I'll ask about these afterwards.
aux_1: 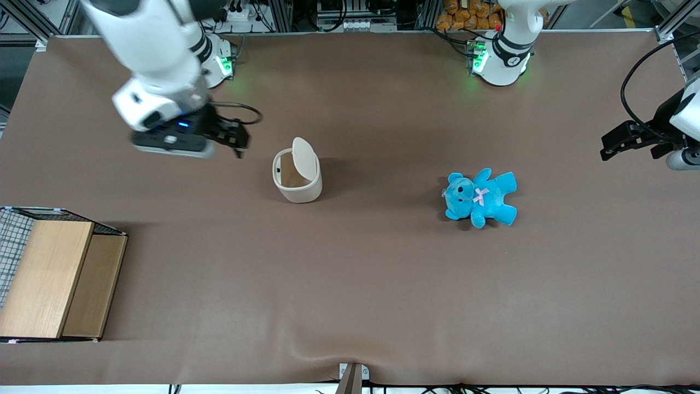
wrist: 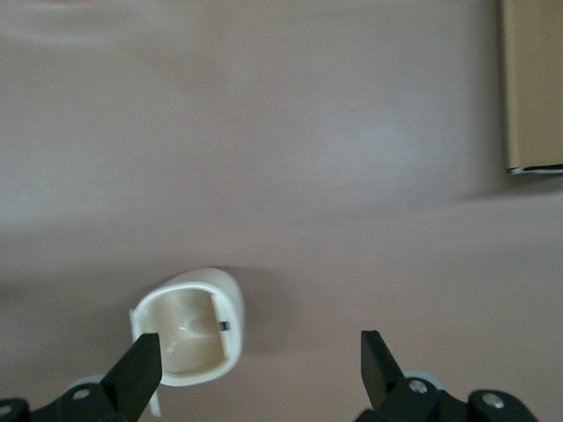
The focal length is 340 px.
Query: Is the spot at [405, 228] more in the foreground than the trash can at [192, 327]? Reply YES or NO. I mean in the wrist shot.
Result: NO
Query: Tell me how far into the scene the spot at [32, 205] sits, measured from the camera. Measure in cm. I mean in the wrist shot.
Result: 54.2 cm
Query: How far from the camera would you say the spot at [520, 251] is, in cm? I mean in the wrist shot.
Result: 57.3 cm
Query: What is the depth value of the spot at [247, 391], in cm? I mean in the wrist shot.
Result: 56.8 cm
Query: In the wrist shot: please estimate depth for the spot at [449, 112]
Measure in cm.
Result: 55.8 cm
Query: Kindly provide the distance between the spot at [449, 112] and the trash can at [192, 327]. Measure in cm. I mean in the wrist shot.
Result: 52.9 cm
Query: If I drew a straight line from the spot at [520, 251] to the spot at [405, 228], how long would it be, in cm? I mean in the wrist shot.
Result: 20.4 cm
